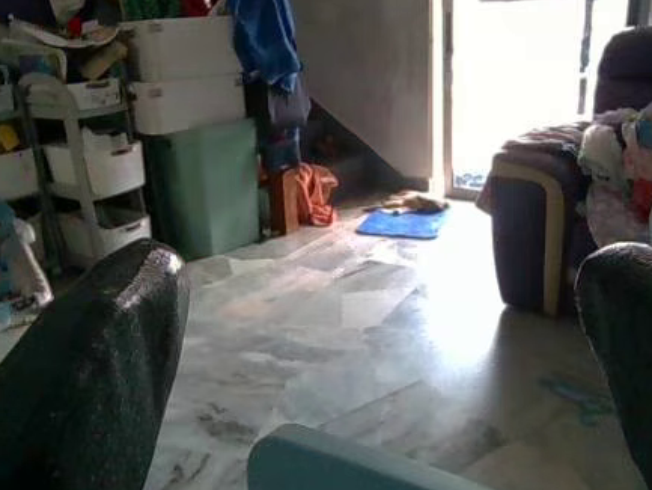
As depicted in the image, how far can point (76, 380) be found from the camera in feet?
0.215

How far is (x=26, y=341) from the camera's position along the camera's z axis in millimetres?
71

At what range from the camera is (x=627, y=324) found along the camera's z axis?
0.085m

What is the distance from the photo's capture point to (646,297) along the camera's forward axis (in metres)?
0.082

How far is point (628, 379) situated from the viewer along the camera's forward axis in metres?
0.086

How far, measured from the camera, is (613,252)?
0.316ft

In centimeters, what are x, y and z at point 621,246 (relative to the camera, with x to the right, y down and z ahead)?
(4.9, 0.0, 10.0)

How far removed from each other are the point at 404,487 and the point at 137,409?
0.371m

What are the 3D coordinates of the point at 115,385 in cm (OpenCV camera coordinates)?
(-2.5, 1.6, 7.3)

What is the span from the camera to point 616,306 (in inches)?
3.51

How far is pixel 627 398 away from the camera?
88mm

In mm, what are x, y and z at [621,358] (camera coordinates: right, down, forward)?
(42, 16, 87)

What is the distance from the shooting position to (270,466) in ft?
1.583

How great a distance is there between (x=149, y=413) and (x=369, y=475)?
0.374 meters
